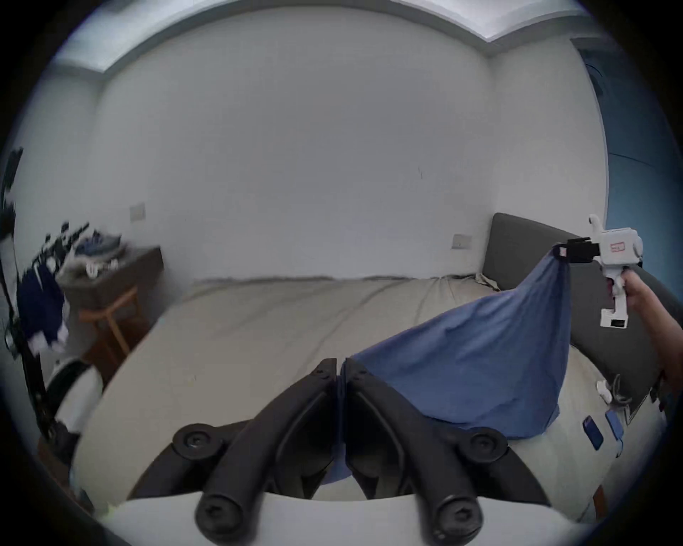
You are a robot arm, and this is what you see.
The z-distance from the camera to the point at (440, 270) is 129.0 cm.
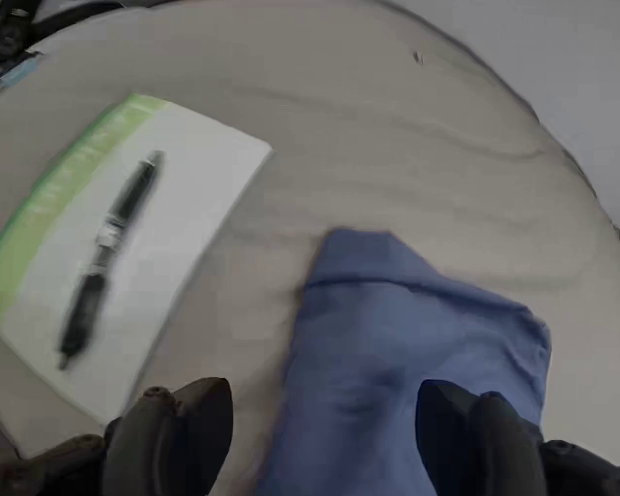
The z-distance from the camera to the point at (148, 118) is 18.4 cm.
